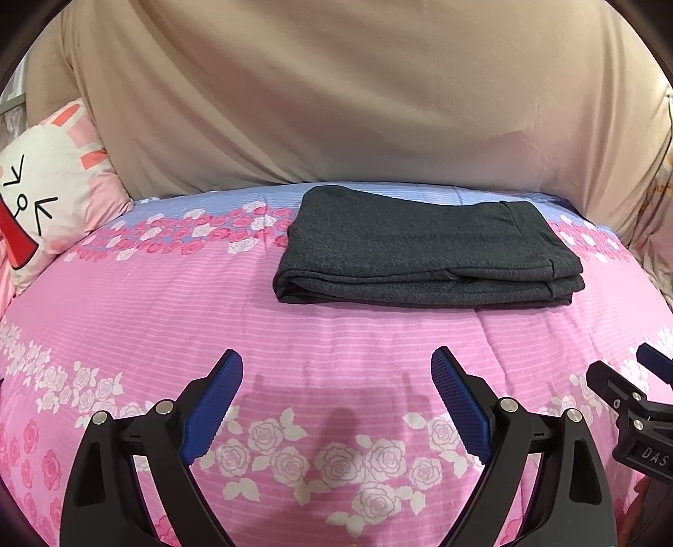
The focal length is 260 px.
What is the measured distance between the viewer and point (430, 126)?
0.307 metres

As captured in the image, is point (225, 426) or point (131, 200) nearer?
point (225, 426)

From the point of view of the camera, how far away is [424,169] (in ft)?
1.259

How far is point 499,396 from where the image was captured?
0.465 feet

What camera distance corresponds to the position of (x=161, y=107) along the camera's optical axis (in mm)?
288

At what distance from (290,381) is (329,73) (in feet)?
1.134

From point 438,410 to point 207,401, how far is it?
0.132 metres

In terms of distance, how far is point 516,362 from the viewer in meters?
0.161

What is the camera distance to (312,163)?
0.399 meters

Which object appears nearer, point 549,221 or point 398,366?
point 398,366

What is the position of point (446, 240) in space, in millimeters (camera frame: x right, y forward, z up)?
(107, 241, 42)

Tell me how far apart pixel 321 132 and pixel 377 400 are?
0.354 m

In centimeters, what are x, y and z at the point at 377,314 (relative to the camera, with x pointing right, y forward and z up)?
(3.1, 20.6, -2.5)

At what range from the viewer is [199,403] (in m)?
0.069

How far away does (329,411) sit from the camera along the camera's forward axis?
143 millimetres

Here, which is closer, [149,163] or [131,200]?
[149,163]

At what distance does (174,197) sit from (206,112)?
209 mm
